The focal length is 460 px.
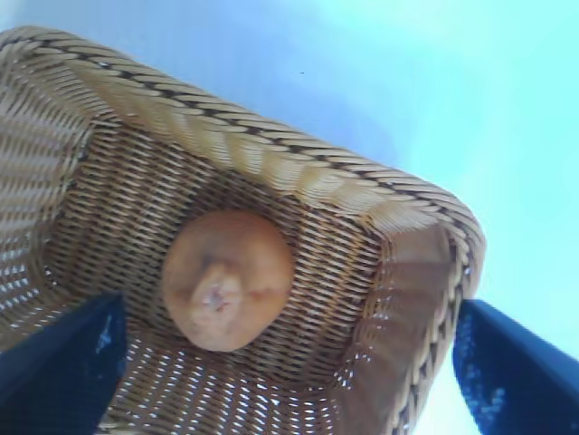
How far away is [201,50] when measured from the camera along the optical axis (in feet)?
1.034

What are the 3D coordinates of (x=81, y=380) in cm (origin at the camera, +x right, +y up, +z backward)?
(-4.5, -3.6, -9.6)

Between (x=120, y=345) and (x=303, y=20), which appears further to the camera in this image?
(x=303, y=20)

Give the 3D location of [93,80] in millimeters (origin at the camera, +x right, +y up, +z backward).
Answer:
(-109, 69, -246)

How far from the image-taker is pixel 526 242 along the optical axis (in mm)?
318

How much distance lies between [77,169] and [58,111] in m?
0.045

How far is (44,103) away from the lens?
27.0cm

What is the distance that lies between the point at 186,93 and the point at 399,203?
0.122 meters

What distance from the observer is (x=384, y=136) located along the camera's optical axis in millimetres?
316

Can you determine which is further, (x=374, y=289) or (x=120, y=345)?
(x=374, y=289)

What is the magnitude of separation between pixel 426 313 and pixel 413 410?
0.049 metres

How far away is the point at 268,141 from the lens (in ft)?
0.769

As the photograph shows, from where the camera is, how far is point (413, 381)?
234 millimetres

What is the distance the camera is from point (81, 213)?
316 mm

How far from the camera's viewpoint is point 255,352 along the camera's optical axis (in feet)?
1.046

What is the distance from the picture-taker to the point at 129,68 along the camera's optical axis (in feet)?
0.768

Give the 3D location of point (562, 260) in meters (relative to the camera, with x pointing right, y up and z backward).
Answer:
(0.182, -0.035, -0.319)

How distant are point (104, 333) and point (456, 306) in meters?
0.179

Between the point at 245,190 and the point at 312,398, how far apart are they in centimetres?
14.8

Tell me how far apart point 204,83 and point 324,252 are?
0.142 m

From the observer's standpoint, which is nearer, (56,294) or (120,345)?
(120,345)
